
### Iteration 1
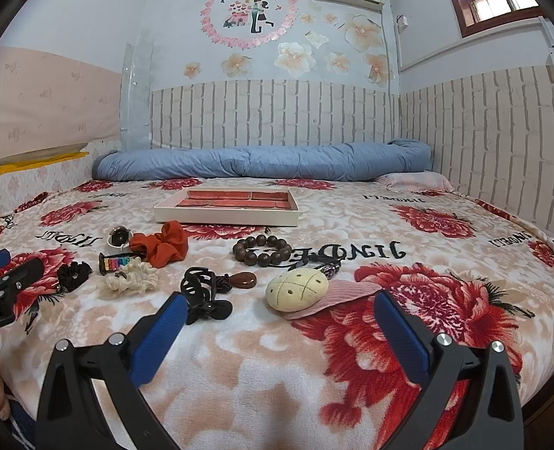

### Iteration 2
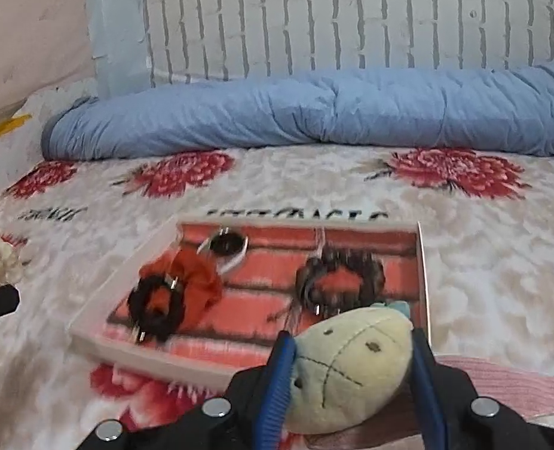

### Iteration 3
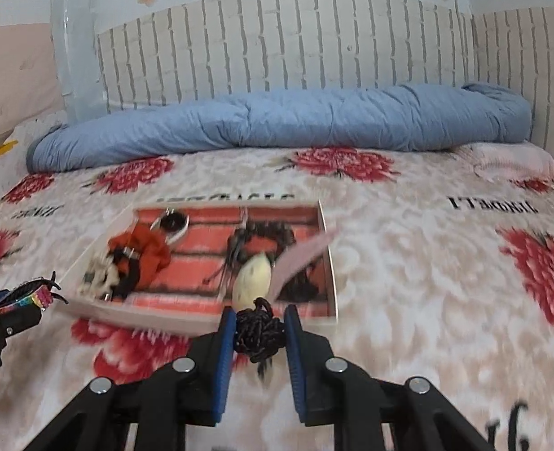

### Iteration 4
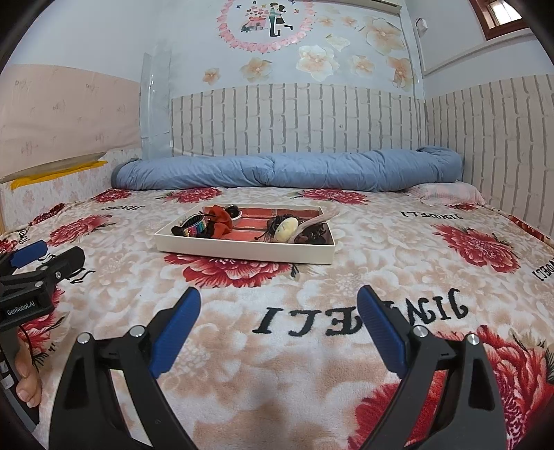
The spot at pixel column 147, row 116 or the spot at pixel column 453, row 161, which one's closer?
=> The spot at pixel column 453, row 161.
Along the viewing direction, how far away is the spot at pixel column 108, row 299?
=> About 0.223 metres.
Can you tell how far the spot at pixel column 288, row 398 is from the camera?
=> About 0.127 metres.
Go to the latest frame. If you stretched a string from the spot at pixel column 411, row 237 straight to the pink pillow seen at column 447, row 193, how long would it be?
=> About 0.586 metres.
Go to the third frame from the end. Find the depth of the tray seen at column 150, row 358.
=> About 0.272 metres.
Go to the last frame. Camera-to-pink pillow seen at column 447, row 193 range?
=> About 0.727 metres.
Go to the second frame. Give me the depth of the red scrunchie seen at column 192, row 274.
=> About 0.361 metres.
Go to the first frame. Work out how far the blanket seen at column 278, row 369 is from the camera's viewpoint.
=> About 0.146 metres.
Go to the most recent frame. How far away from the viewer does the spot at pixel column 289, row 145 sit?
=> About 1.297 metres.
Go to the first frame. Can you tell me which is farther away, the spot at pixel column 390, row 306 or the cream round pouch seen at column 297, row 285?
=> The cream round pouch seen at column 297, row 285.
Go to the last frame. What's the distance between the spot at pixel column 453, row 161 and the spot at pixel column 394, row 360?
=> About 1.153 metres.
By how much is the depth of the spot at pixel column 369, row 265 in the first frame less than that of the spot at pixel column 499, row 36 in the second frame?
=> 0.592 metres.
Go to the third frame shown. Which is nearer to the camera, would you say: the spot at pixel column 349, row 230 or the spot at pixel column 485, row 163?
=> The spot at pixel column 349, row 230.
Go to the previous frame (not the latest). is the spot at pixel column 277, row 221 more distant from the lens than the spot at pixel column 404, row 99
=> No.
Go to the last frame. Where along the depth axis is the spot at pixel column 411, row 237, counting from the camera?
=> About 0.411 metres.
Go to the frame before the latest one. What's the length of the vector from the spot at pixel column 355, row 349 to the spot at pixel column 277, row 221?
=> About 0.245 metres.
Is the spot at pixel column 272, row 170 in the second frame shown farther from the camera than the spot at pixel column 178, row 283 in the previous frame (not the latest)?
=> Yes.
